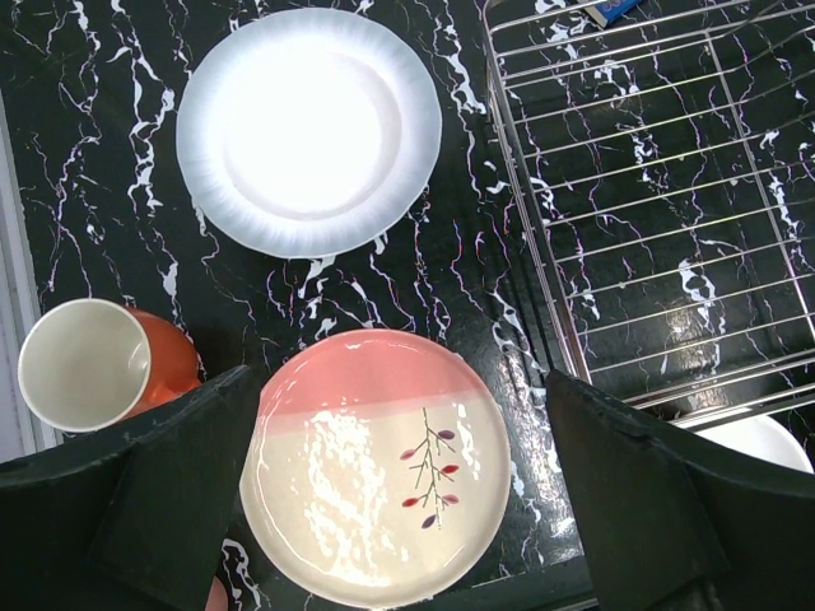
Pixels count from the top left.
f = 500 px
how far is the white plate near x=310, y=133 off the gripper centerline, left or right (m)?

left by 0.083 m

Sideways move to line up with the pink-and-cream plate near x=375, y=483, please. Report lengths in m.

left by 0.025 m

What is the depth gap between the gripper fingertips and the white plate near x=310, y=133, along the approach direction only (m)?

about 0.299 m

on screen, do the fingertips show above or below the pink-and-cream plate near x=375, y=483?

above

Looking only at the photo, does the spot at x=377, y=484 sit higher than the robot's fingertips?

no

